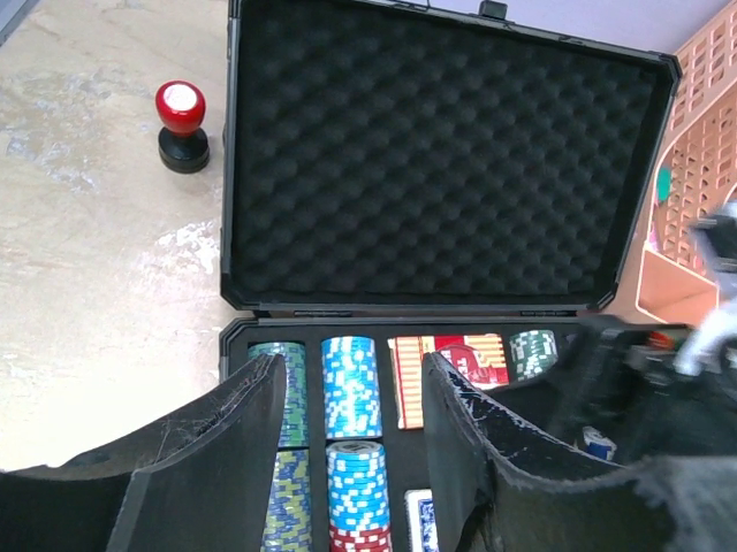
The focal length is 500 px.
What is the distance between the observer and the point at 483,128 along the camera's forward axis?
1.205ft

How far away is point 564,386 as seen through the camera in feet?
0.72

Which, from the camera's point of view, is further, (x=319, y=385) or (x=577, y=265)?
(x=577, y=265)

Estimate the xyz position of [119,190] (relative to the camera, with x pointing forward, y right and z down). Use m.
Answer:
(0.406, -0.203, -0.070)

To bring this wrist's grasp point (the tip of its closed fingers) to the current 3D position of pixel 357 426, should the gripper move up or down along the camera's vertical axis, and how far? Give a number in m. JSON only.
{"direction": "down", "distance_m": 0.072}

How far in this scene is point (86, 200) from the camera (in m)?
0.40

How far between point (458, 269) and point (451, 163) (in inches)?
3.34

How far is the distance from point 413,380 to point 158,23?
0.41m

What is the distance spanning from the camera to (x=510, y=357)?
0.39 m

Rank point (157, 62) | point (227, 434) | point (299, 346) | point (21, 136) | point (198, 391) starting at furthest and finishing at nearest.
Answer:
point (157, 62), point (21, 136), point (198, 391), point (299, 346), point (227, 434)

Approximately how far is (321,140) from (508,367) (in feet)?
0.73

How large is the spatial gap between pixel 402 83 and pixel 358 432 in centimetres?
23.7

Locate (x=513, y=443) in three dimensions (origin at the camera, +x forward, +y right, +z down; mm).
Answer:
(80, 24, 27)

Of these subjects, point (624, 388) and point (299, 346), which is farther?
point (299, 346)

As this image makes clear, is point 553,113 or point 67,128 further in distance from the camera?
point 67,128

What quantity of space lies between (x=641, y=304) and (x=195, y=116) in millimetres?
453

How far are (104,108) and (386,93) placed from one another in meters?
0.26

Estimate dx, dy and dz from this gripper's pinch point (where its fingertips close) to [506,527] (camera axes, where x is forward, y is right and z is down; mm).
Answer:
(-92, 20, 2)

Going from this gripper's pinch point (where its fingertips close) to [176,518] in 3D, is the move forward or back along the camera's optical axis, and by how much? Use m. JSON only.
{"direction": "back", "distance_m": 0.082}

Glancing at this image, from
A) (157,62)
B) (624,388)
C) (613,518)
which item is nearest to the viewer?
(613,518)

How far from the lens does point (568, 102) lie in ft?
1.23

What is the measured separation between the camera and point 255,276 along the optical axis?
0.36 m

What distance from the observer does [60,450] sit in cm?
33.2

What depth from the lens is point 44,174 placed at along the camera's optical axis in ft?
1.29

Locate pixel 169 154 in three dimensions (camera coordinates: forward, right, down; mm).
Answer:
(408, -163, -99)

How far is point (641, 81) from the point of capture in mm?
373

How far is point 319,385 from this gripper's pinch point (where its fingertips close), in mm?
204
